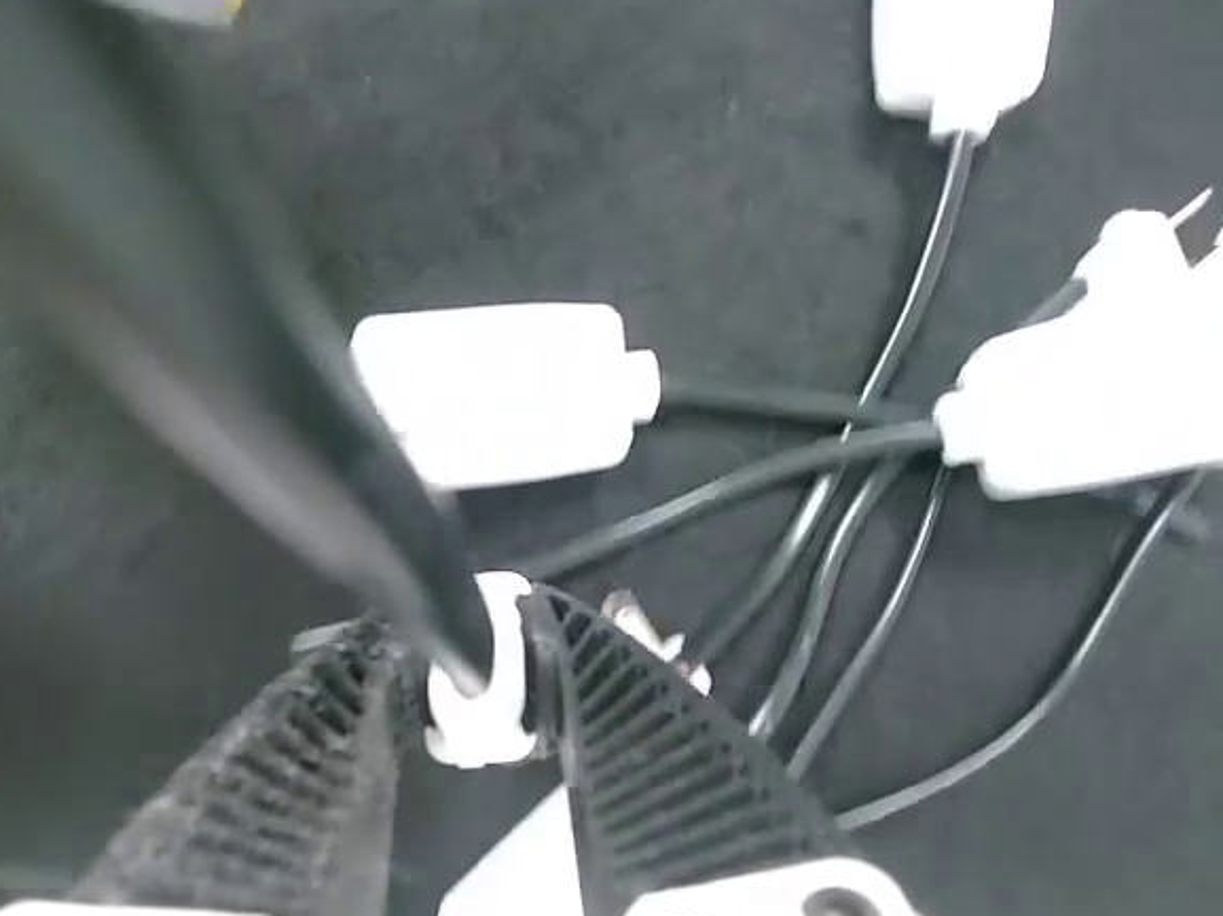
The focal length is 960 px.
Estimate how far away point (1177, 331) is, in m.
0.20
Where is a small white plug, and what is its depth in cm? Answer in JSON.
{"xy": [479, 703], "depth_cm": 12.0}
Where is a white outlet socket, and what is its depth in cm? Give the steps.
Pixel: (506, 392)
Opposite edges: (501, 306), (516, 483)
Size in the image = √((516 − 501)² + (483 − 306)²) = 178 px
Real size ≈ 3.3 cm
Depth = focal length × real size / size in the image = 960 × 3.3 / 178 = 17.8 cm
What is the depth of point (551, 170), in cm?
19.4
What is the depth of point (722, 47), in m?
0.20
